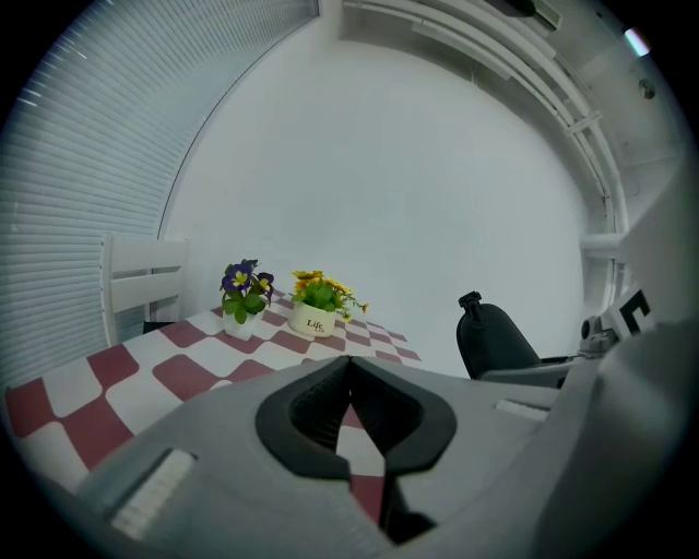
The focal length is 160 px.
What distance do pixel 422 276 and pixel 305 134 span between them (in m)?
0.880

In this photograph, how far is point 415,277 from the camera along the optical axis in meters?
0.718

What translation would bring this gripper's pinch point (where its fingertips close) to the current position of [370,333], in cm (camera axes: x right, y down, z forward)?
(6.8, 15.0, 47.5)

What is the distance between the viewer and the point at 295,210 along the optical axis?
677 mm

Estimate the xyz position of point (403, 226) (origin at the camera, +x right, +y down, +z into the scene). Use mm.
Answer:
(238, -231, 698)

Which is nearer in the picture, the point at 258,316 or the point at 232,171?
the point at 258,316

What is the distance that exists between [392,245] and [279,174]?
2.021 ft

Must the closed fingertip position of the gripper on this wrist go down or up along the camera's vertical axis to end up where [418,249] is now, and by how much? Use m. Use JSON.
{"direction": "up", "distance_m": 0.184}

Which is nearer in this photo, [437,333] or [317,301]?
[317,301]

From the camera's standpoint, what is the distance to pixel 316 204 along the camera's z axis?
678 mm

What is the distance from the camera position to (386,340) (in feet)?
1.869

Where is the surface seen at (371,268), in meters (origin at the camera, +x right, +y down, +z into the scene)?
(0.094, -0.044, 0.709)

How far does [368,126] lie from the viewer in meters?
0.640

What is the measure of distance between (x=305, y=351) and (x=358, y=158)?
2.592 feet

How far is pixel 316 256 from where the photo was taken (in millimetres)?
699

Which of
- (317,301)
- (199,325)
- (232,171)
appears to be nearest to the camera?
(199,325)

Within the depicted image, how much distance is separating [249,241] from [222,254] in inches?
6.51

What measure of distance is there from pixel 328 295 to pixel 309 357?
0.515 ft

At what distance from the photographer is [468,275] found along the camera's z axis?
727mm

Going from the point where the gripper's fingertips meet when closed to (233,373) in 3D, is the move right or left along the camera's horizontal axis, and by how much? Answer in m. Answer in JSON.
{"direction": "left", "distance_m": 0.185}

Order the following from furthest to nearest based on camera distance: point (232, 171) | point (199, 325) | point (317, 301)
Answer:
1. point (232, 171)
2. point (317, 301)
3. point (199, 325)

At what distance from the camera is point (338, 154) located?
654mm

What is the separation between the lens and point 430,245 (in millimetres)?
709

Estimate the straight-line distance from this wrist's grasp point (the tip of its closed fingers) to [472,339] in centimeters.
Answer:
11.8

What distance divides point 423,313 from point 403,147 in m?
0.811

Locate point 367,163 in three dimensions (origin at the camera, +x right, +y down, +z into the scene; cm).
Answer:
(7.9, -52.7, 66.4)

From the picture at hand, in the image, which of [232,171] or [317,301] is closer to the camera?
[317,301]
